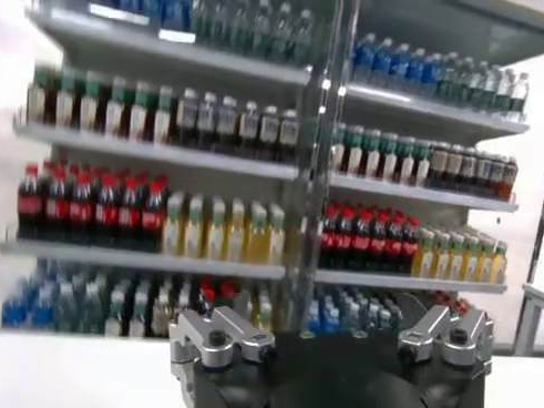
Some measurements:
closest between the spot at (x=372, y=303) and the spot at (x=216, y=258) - the spot at (x=216, y=258)
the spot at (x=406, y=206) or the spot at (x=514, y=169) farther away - the spot at (x=406, y=206)
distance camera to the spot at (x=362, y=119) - 1.63 metres
